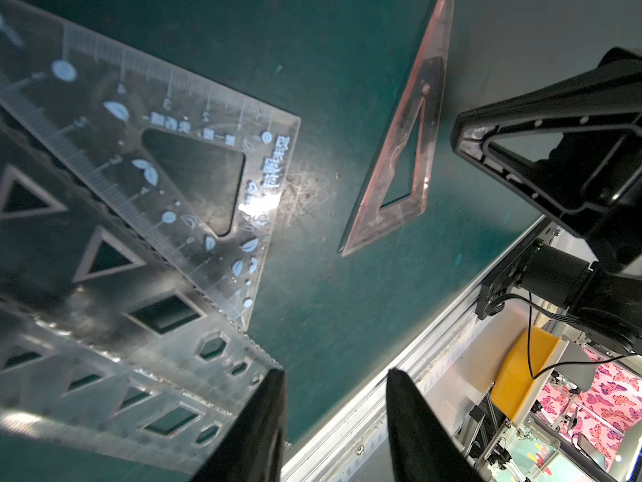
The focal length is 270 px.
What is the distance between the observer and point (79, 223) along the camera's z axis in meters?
0.076

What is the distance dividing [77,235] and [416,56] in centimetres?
13.8

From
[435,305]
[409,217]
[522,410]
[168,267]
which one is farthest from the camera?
[522,410]

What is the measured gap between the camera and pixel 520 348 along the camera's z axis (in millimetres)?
595

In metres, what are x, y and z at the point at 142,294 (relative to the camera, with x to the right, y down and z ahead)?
(-0.058, 0.016, 0.093)

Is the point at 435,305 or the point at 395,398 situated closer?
the point at 395,398

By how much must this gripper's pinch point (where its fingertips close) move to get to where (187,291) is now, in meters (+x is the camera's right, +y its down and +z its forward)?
(-0.054, -0.031, 0.005)

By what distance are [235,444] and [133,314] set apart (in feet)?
0.181

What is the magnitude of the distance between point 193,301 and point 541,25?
0.251 metres

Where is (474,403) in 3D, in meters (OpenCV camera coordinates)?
(0.376, 0.370, 0.641)

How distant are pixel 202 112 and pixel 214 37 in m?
0.019

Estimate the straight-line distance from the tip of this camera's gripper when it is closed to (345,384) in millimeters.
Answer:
121

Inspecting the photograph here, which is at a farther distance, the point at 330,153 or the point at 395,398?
the point at 330,153

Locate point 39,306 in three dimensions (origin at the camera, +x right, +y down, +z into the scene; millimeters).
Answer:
(-76, 17, 79)

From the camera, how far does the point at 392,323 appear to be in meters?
0.208

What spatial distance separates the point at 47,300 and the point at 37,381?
0.088ft

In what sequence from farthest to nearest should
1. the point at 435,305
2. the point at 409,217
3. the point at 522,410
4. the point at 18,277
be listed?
the point at 522,410 > the point at 435,305 > the point at 409,217 > the point at 18,277

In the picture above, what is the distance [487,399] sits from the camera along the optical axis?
70.2 cm

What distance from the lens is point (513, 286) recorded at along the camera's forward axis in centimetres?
34.4

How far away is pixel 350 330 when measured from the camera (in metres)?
0.177

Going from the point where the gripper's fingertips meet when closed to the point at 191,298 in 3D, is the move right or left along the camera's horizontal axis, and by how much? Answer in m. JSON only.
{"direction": "left", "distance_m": 0.054}

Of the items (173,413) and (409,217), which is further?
(409,217)

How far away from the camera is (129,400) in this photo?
10.7 cm

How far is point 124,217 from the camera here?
0.081m

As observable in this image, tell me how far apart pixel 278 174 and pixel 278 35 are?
0.136 feet

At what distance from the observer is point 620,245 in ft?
0.377

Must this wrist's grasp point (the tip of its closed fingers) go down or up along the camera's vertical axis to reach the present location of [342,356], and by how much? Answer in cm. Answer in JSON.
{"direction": "down", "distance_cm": 2.5}
